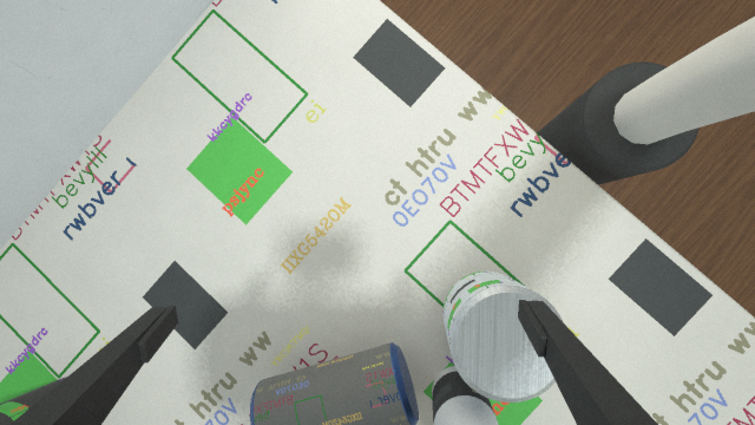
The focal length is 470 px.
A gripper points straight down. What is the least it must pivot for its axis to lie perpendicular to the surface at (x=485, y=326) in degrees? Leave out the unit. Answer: 0
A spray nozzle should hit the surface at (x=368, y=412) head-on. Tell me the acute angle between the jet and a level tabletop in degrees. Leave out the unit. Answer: 83
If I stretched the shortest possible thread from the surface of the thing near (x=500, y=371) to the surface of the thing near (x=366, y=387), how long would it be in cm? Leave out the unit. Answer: 4.1
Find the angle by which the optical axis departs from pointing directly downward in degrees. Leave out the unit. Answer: 6
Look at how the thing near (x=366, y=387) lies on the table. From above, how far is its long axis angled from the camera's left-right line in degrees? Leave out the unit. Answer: 17
